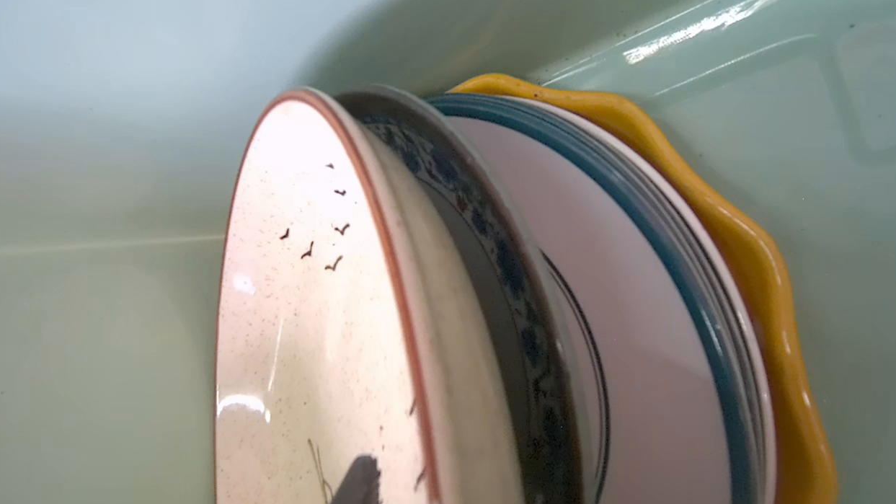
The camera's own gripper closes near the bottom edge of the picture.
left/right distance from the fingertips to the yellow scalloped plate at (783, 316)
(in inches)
right 3.4 in

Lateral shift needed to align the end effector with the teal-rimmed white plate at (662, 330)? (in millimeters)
right 47 mm

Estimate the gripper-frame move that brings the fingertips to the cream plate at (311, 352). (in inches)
left 1.6 in / down 1.0 in / forward 2.4 in

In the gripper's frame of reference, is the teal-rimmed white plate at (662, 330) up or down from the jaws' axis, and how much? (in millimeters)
up 22 mm

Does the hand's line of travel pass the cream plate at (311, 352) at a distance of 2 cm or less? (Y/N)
N

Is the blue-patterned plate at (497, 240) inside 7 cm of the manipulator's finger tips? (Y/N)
Y

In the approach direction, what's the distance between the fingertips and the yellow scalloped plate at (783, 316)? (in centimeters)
about 3.1 cm

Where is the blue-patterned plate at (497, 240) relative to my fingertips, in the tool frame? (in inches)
right 0.4 in / up 1.7 in / forward 0.5 in

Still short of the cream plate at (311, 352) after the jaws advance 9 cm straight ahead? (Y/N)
N

